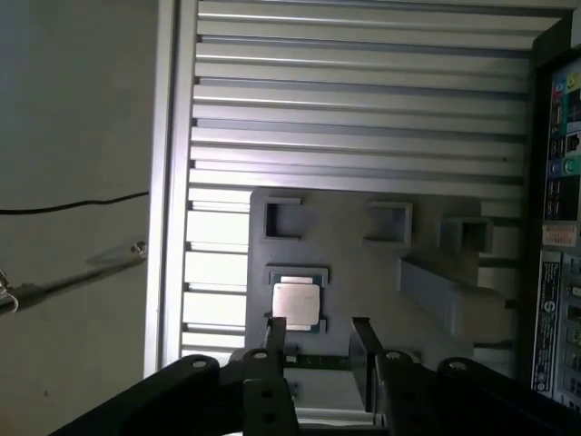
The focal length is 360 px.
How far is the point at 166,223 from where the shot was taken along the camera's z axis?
34.7cm

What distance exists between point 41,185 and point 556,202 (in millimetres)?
1399

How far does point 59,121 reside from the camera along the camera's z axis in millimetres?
1194

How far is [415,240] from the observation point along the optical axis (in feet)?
1.105

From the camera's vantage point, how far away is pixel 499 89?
33.5 centimetres

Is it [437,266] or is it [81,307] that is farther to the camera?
[81,307]

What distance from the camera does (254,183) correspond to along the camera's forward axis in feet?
1.127

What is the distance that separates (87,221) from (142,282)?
280 millimetres

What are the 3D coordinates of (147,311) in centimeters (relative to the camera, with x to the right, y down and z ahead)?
(-14.0, 8.6, 34.7)

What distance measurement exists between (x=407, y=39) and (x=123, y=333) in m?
1.238

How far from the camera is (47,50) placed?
1192 millimetres

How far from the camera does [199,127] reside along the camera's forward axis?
1.125 feet

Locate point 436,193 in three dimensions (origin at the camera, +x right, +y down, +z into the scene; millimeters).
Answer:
(137, -27, 340)

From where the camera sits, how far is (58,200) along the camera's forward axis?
1.199 metres

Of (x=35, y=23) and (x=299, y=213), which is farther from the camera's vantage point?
(x=35, y=23)

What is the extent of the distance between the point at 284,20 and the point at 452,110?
181 mm

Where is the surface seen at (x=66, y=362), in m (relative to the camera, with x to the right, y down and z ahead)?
(-0.774, 0.484, 1.222)

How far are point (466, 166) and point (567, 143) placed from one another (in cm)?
7.9

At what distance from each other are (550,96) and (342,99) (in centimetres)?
18.2

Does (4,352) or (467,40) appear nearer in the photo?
(467,40)

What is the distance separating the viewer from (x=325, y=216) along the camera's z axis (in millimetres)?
338
